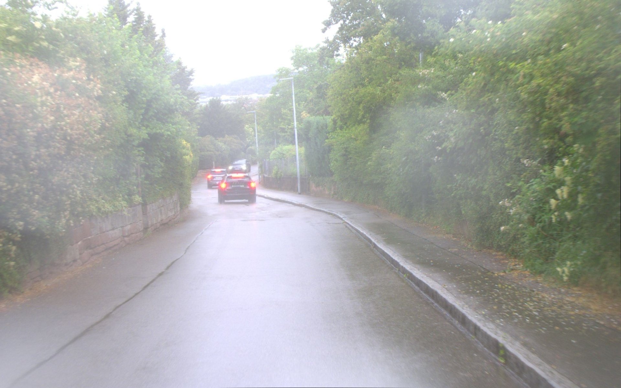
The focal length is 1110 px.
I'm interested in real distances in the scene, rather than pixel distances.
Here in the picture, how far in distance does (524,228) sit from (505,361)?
281 inches

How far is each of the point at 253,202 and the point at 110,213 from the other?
33.5 m

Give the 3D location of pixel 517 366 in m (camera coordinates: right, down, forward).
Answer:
(1.61, 1.35, 8.51)

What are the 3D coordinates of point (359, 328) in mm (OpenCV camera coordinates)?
(529, 1436, 11522)

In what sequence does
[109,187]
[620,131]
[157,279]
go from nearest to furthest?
[620,131], [157,279], [109,187]

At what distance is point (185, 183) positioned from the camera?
33006 mm

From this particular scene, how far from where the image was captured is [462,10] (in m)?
22.7

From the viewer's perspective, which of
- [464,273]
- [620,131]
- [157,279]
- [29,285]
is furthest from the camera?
[157,279]

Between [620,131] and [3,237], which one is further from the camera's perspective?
[3,237]

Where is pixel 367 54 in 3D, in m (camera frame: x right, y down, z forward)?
(1.93, -4.40, 36.09)

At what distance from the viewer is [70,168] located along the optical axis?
50.1 ft

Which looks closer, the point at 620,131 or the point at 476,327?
the point at 620,131

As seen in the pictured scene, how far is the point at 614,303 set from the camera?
36.8 ft

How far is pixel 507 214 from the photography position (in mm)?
17162

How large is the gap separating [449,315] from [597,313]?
2.06 meters

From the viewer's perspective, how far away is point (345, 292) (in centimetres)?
1499

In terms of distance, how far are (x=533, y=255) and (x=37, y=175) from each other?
22.4 ft

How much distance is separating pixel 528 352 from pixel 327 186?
43552 millimetres

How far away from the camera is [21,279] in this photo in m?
13.8

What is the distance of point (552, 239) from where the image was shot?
44.5 ft

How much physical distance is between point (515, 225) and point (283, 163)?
2336 inches

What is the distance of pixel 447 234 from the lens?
81.5ft

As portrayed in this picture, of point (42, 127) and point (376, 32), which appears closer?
point (42, 127)
